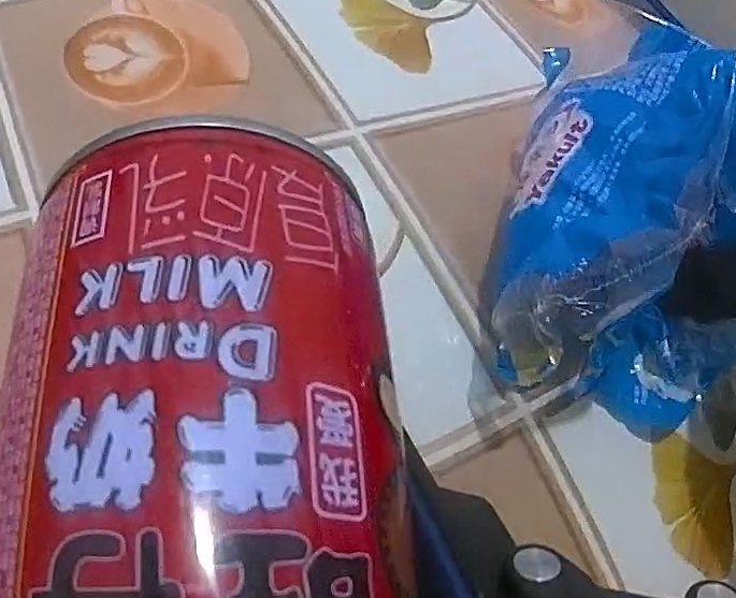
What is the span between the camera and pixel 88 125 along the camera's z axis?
0.17 meters

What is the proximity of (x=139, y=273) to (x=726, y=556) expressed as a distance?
0.19 meters

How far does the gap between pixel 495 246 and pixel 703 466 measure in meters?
0.10

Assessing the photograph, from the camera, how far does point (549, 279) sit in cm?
14.6

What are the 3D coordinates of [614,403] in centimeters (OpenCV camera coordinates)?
(7.3, 3.0, 18.2)

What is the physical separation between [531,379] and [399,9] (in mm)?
153

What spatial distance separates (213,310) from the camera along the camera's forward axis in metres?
0.08

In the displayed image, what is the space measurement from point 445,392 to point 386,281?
0.03 meters

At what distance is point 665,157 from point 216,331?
0.422ft

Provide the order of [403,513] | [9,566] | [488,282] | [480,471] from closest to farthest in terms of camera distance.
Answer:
[9,566] < [403,513] < [480,471] < [488,282]

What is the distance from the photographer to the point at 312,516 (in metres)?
0.08

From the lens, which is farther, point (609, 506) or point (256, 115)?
point (256, 115)

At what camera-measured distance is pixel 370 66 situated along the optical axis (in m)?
0.22

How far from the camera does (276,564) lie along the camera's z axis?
0.07 meters

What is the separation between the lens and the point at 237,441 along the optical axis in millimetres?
76

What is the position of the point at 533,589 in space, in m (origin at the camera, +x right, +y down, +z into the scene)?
(0.023, 0.037, 0.079)

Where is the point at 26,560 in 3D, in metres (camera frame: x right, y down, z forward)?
(-0.039, 0.033, 0.068)

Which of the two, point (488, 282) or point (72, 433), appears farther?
point (488, 282)

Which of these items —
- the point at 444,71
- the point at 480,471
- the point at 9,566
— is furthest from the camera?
the point at 444,71

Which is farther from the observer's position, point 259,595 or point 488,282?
point 488,282

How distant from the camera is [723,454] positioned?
0.19 meters

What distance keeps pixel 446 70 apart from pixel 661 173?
101 mm

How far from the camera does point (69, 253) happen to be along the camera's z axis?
0.293ft
